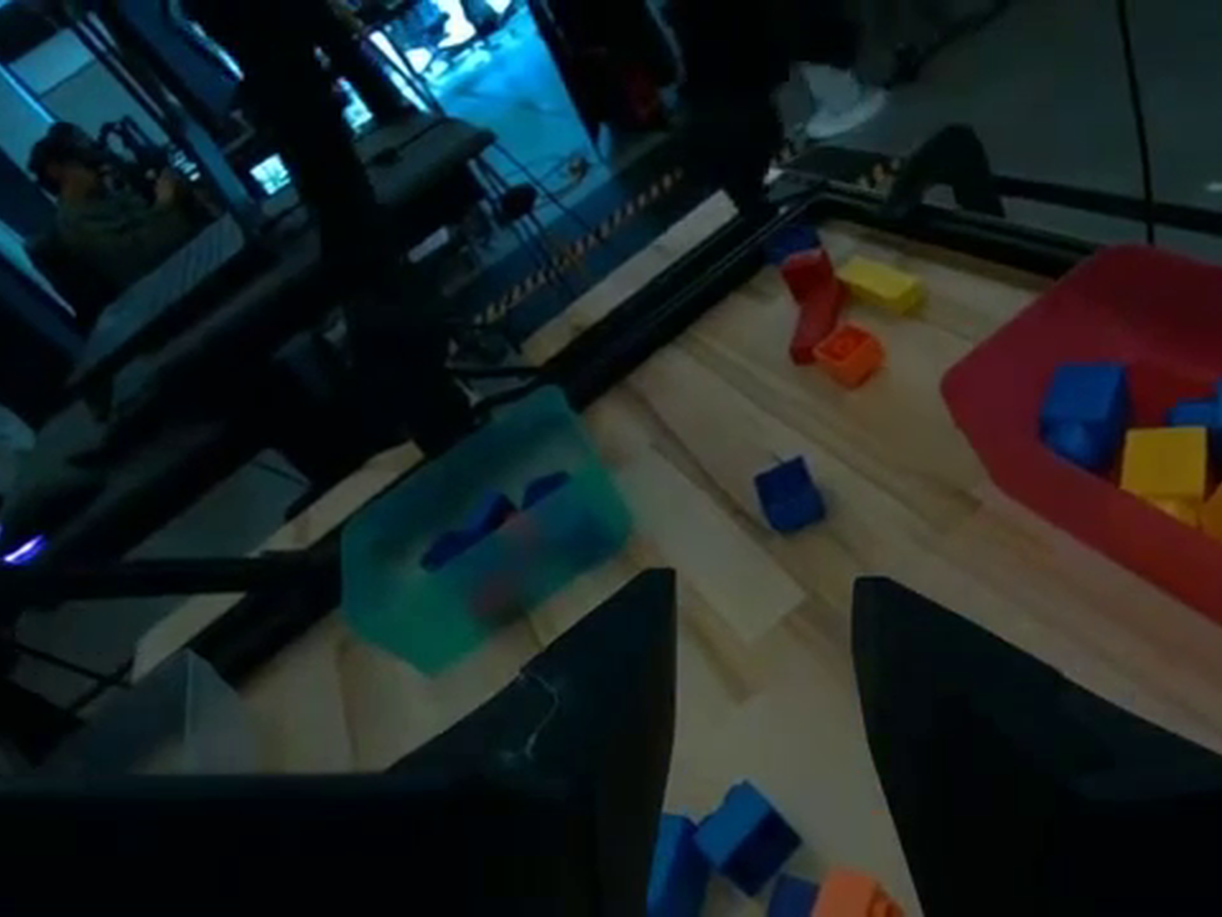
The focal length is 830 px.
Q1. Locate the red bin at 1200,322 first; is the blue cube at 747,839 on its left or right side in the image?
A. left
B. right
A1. A.

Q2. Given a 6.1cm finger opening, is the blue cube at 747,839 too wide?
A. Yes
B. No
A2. B.

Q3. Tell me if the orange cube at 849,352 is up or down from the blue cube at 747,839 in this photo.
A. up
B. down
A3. A.

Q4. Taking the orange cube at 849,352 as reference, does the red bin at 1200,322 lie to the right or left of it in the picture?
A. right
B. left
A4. A.

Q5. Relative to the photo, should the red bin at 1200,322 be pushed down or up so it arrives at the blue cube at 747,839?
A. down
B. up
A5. A.

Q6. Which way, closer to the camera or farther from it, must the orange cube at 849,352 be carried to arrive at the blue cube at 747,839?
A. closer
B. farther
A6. A.

